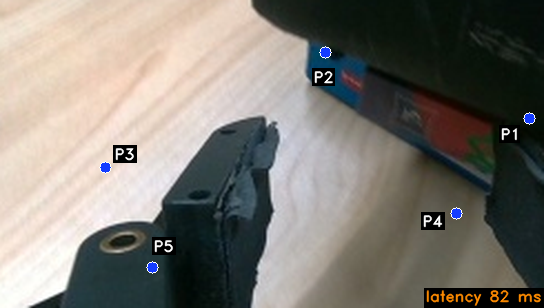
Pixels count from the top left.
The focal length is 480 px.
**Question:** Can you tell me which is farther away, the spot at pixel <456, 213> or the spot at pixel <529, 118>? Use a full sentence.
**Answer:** In this photo, of the spot at pixel <456, 213> and the spot at pixel <529, 118>, the more distant one is the spot at pixel <456, 213>.

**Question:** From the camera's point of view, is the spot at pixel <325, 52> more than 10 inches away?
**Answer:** No

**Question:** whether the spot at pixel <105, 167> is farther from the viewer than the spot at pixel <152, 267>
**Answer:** Yes

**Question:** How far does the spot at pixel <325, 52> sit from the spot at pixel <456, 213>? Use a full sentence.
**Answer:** The estimated distance from the spot at pixel <325, 52> to the spot at pixel <456, 213> is 2.5 inches.

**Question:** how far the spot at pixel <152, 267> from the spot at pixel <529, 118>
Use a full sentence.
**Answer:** distance from the spot at pixel <152, 267> to the spot at pixel <529, 118> is roughly 2.6 inches

